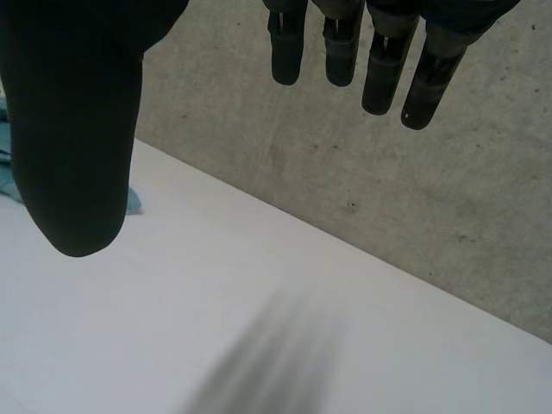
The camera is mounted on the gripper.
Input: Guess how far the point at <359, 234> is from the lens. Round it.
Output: It's about 27 in away.
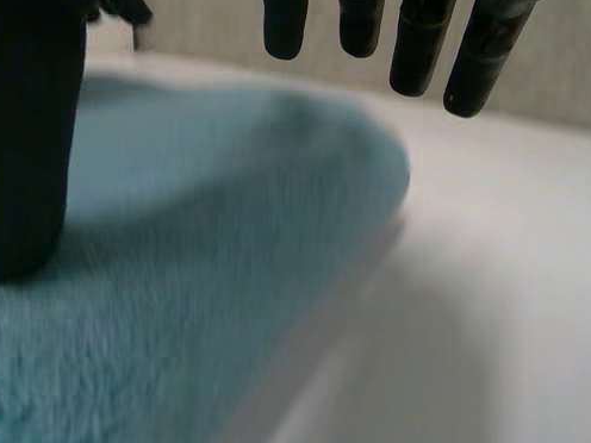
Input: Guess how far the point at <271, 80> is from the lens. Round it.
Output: It's about 27 in away.
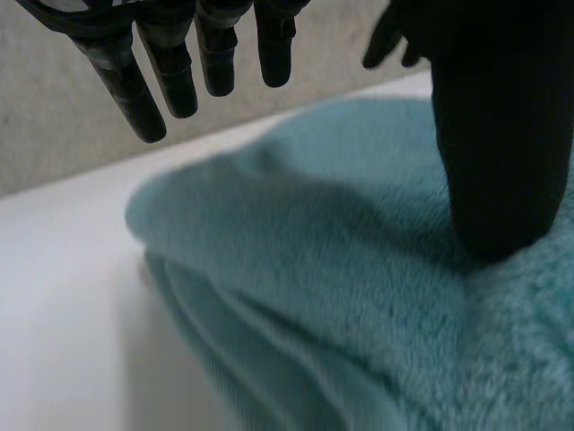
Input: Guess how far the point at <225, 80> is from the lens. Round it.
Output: It's about 12 in away.
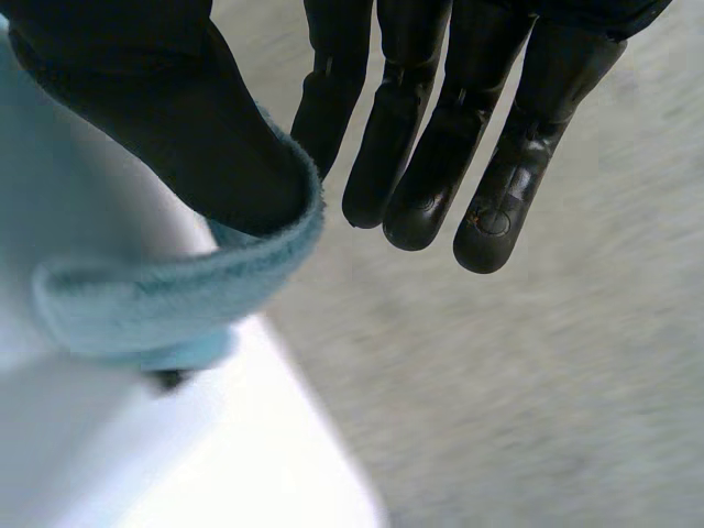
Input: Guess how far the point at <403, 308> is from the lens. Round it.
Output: It's about 24 in away.
